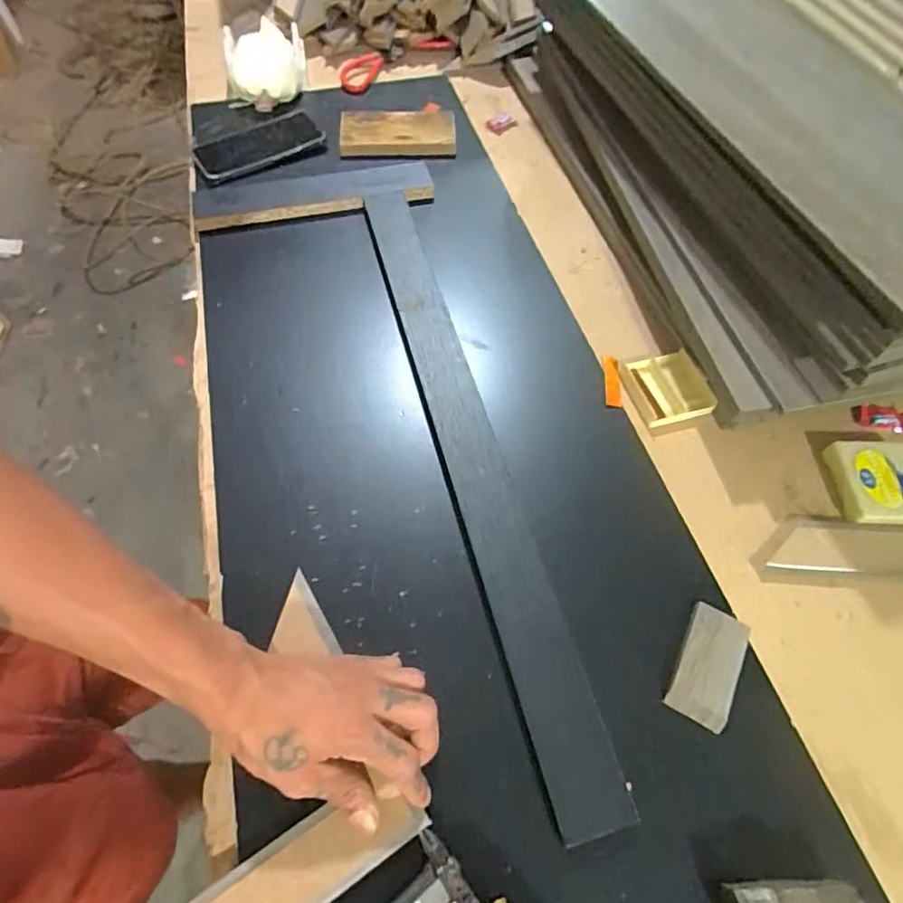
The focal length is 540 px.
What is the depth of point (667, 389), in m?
0.514
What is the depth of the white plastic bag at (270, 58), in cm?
76.0
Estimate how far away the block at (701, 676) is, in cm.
39.2
